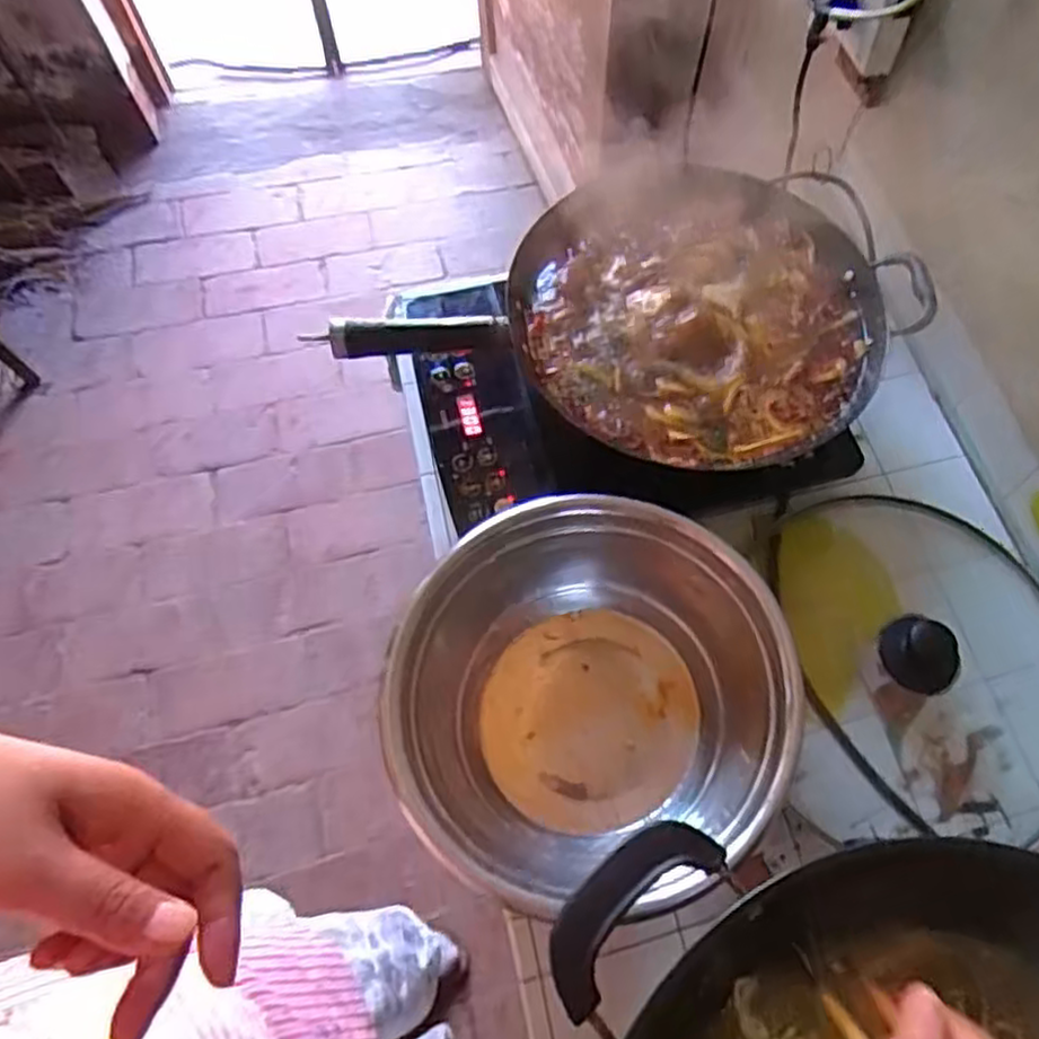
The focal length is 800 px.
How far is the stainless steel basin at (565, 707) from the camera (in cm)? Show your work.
Endpoints: (379, 707), (804, 707)
True size ~ 30.8 cm
Size in pixels = 804 - 379 = 425 px
Depth = focal length * true size / size in pixels = 800 * 30.8 / 425 = 58.0 cm
